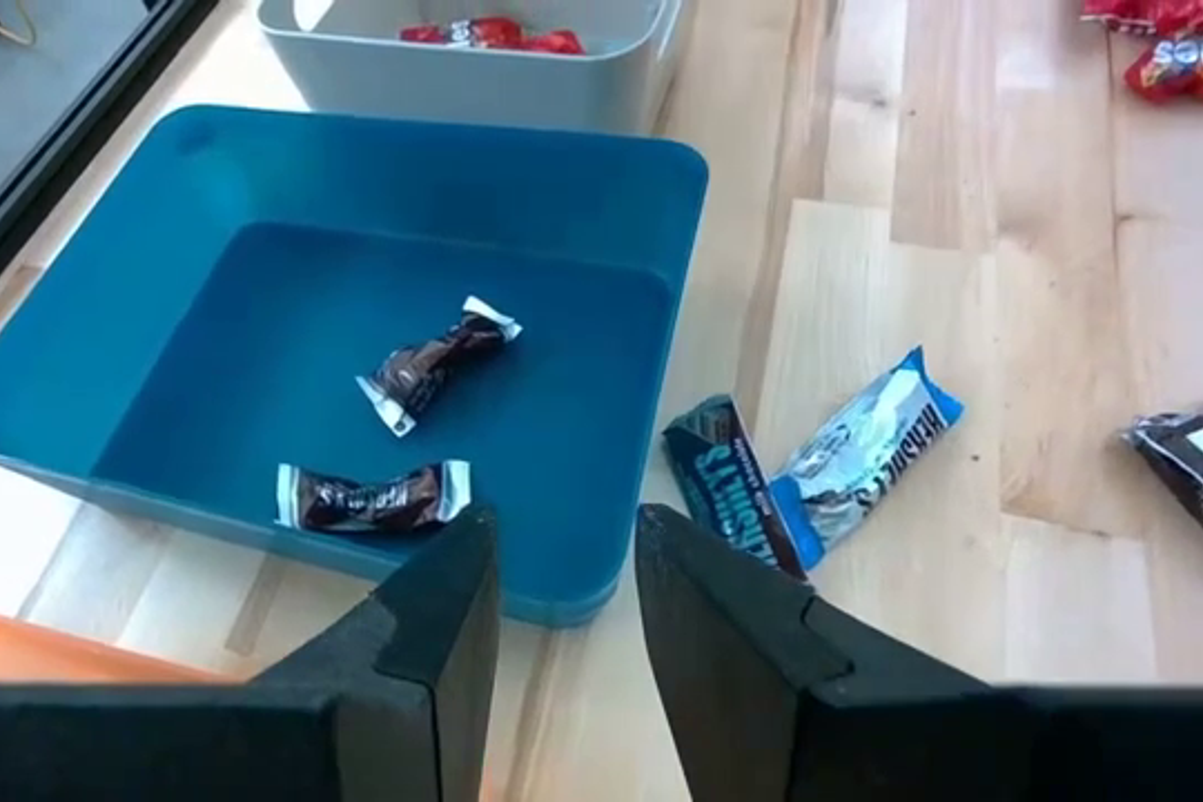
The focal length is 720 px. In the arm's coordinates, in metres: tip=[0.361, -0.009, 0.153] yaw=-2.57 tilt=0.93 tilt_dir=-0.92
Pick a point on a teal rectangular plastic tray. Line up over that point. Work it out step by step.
Teal rectangular plastic tray: pixel (290, 237)
Where the gripper would land: (589, 722)
Gap right in the picture ≈ -0.140 m
Gap up in the picture ≈ 0.237 m
Picture right, in the arm's axes = (cos(yaw), sin(yaw)) = (cos(-2.57), sin(-2.57)) = (-0.841, -0.541)
Picture up, in the arm's axes = (-sin(yaw), cos(yaw)) = (0.541, -0.841)
Move = gap right * picture right + gap up * picture up = -0.140 * (-0.841, -0.541) + 0.237 * (0.541, -0.841) = (0.246, -0.124) m
Goal = tip + move = (0.361, -0.009) + (0.246, -0.124) = (0.607, -0.133) m
Distance to move = sqrt(0.246^2 + (-0.124)^2) = 0.275 m
Lined up before the move (within 0.02 m)? 0.275 >= 0.02, so no
